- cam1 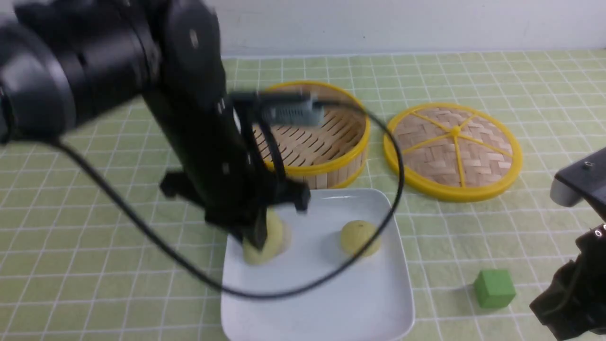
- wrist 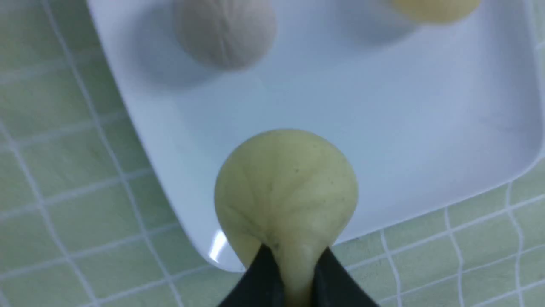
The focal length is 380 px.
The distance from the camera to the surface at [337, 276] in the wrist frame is 8.7 centimeters.
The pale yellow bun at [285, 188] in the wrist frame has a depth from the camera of 10.1 centimeters.
